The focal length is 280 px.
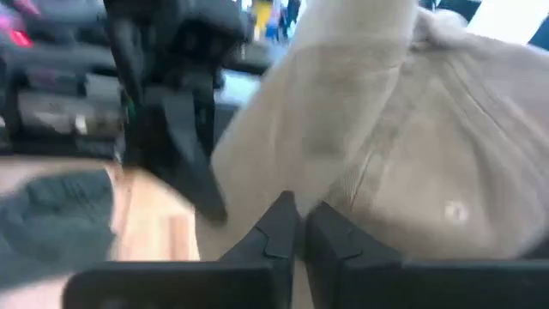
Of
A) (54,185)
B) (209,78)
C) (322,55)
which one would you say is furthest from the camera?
(54,185)

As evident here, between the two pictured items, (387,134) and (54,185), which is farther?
(54,185)

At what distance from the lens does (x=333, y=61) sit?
0.111 metres

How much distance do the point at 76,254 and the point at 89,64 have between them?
52.7 centimetres

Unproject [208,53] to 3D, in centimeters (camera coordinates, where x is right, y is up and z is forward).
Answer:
(-4.3, 7.0, 18.8)

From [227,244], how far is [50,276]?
0.326 m

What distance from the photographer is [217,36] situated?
17.7 cm

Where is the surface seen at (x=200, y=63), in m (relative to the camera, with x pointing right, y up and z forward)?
(-0.050, 0.065, 0.194)

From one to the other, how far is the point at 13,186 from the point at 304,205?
20.50 inches

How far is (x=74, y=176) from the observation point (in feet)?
1.350

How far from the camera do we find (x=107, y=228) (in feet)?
1.190

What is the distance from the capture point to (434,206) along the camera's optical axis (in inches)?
4.52

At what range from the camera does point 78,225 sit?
348mm

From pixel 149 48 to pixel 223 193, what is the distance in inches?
4.56

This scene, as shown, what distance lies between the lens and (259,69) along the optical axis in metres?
0.836

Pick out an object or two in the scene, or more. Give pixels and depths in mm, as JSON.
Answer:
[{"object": "crown", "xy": [377, 163], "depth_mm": 117}]

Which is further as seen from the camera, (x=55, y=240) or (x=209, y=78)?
(x=55, y=240)

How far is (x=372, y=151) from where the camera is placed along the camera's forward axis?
118 millimetres
